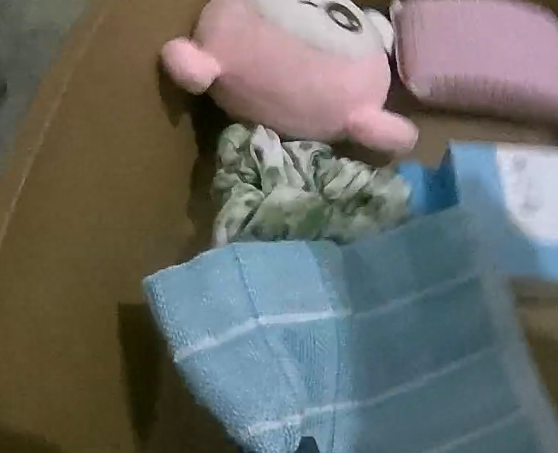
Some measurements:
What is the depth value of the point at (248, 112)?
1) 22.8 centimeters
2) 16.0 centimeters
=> 1) 22.8 centimeters
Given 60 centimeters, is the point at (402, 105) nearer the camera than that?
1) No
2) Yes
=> 2) Yes
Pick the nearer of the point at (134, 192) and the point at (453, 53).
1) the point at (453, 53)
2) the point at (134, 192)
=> 2) the point at (134, 192)
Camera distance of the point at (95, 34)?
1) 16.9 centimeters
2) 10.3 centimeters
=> 1) 16.9 centimeters
